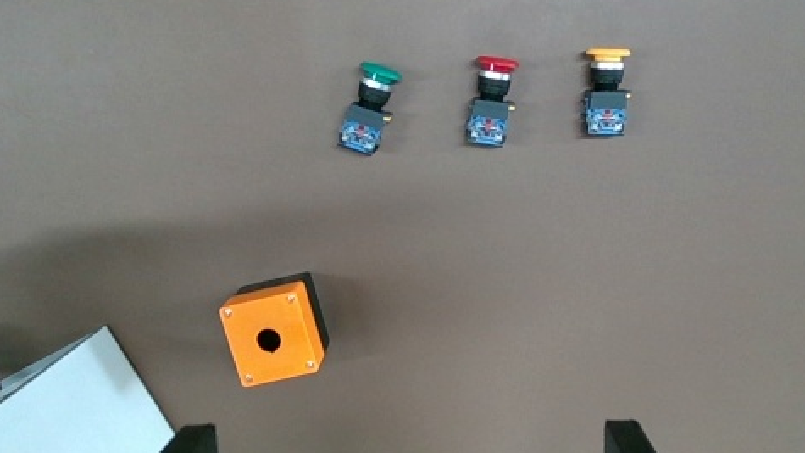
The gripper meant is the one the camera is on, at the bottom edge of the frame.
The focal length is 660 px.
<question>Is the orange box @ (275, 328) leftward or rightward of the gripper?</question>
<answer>left</answer>
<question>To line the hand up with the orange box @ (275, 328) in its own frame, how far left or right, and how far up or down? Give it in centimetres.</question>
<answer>left by 14.4 cm, then down by 10.6 cm</answer>
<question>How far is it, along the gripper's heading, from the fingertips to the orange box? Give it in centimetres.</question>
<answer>40.8 cm</answer>
